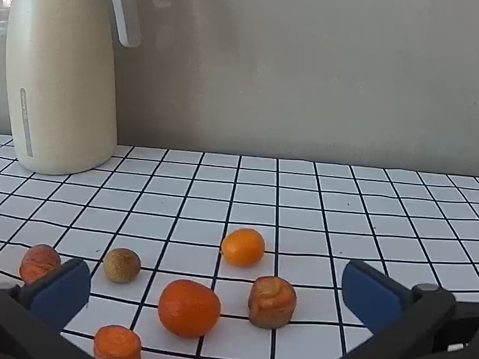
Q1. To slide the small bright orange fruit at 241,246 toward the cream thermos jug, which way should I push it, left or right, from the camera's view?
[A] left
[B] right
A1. [A] left

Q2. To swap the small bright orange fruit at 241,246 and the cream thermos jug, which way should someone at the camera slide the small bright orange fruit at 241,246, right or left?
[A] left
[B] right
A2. [A] left

